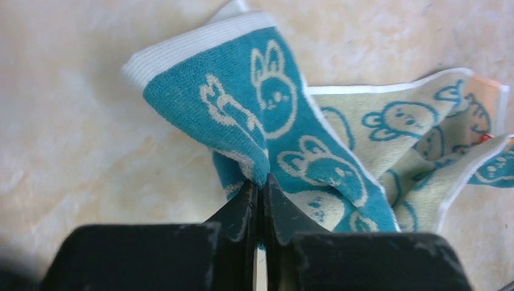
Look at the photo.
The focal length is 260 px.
Q: How far am I from the teal-and-white towel located at x=273, y=121, measured at the fingertips? Answer in a sentence.
A: Distance is 57 mm.
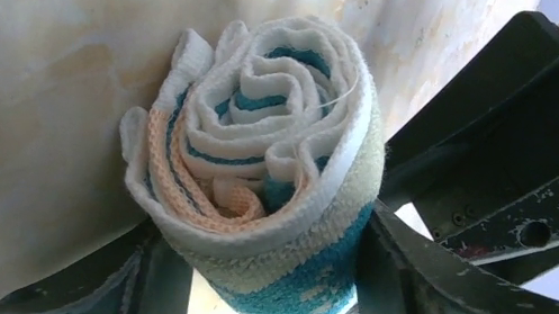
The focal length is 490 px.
Q: How far am I from the tight spiral located at x=266, y=167, measured at the fingertips? Answer in a sentence.
A: Distance is 51 mm.
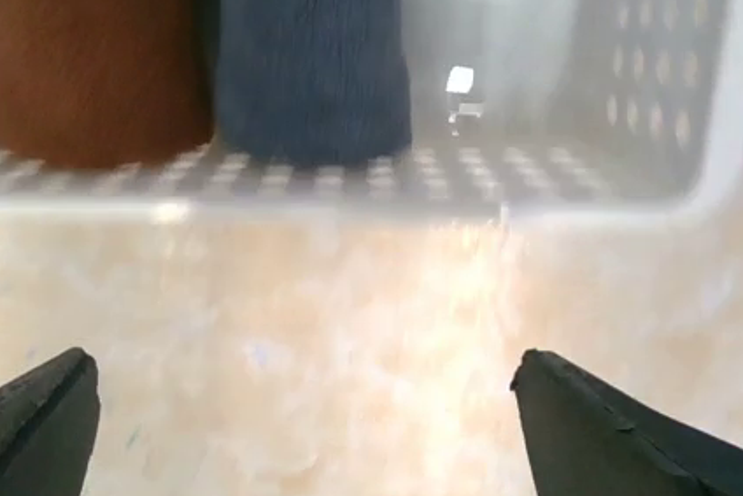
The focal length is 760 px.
Q: How far am I from the white basket located at x=169, y=183, measured at the fingertips? Answer in a sentence.
A: Distance is 78 mm.
